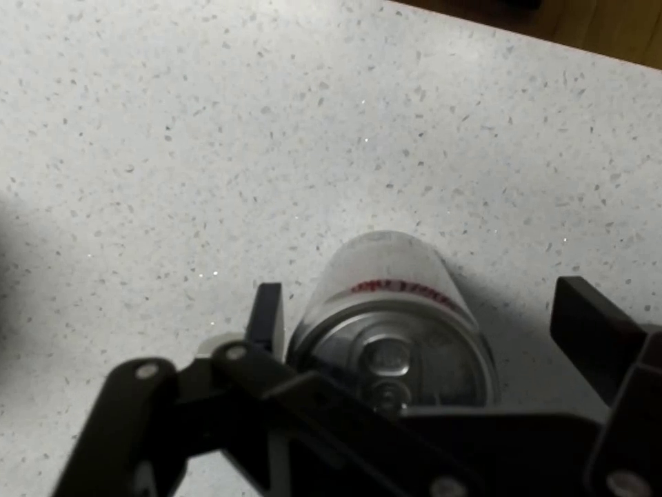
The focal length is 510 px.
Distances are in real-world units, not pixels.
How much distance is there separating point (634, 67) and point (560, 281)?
10.7cm

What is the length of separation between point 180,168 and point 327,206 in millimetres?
69

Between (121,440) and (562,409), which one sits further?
(562,409)

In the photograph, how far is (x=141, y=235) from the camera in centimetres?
23.6

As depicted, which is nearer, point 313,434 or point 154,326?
point 313,434

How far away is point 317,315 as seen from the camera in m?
0.128

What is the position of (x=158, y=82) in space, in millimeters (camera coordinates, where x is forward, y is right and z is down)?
(223, -77, -74)

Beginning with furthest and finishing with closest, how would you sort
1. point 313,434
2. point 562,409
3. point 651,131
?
point 562,409, point 651,131, point 313,434

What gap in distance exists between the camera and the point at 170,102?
0.224 metres

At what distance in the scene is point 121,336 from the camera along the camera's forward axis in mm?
245

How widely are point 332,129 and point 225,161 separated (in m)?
0.050

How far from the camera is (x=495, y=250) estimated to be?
224mm

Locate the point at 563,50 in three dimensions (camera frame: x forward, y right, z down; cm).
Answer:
(20.7, 9.4, -8.0)

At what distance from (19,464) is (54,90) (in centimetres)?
19.1

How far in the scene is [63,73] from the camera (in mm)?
226

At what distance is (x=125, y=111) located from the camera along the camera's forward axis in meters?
0.226

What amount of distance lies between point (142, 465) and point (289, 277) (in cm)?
15.2

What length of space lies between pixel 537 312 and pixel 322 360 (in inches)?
5.41

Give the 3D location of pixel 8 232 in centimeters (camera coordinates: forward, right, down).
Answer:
(24.0, -15.5, -0.7)

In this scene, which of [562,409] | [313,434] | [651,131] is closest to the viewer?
[313,434]

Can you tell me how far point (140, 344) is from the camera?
0.245m

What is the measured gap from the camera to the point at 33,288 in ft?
0.802

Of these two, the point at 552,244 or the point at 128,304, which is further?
the point at 128,304
